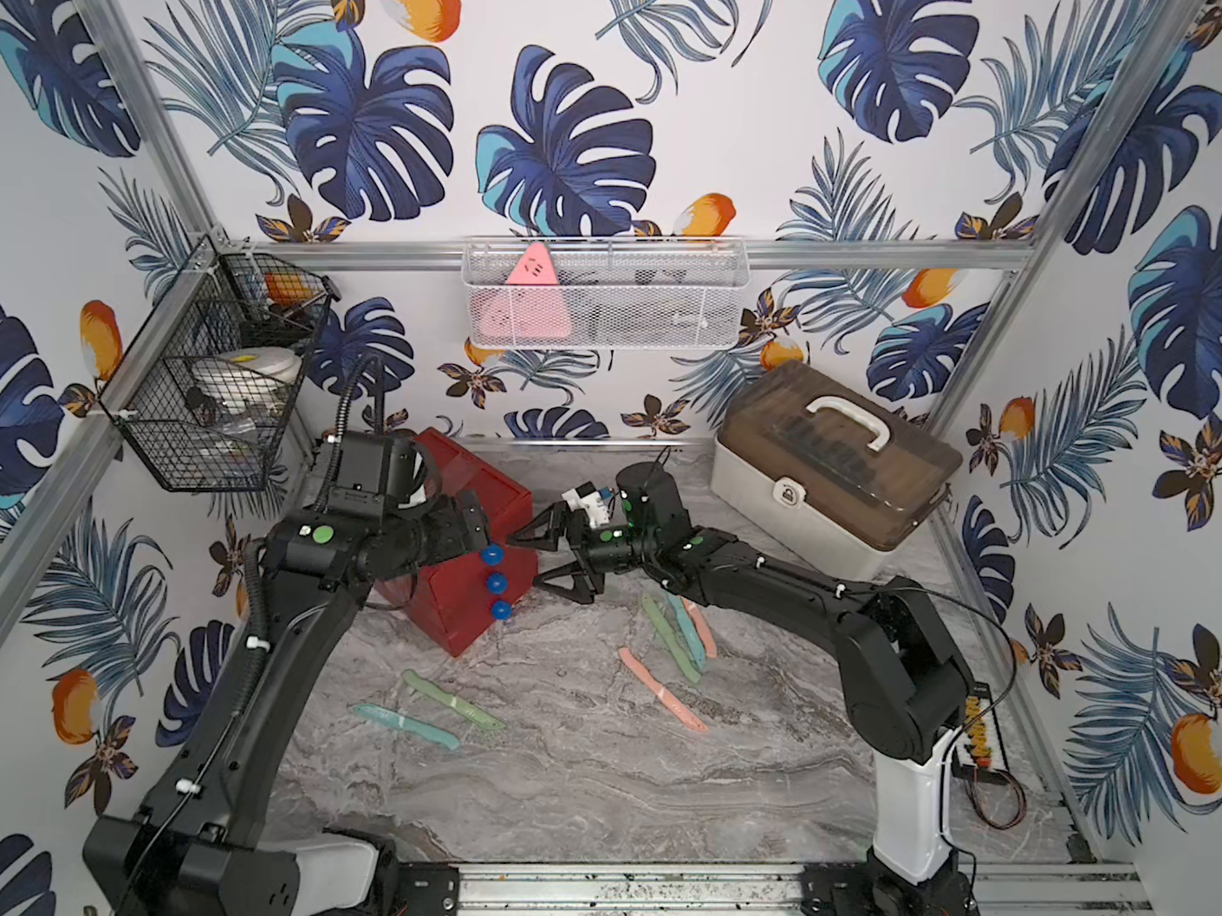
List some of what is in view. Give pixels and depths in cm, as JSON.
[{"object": "pink triangle item", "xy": [530, 312], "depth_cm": 89.4}, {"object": "black wire basket", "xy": [206, 397], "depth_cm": 84.1}]
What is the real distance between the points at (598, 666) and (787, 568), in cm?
40.6
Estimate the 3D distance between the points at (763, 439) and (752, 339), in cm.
20.2
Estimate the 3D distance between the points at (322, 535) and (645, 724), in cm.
56.6
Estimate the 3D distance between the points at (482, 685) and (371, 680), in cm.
16.2
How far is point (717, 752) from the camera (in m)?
0.876
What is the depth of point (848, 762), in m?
0.868
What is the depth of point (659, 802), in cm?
83.7
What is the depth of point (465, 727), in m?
0.898
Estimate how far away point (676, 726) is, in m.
0.899
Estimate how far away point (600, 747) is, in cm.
88.2
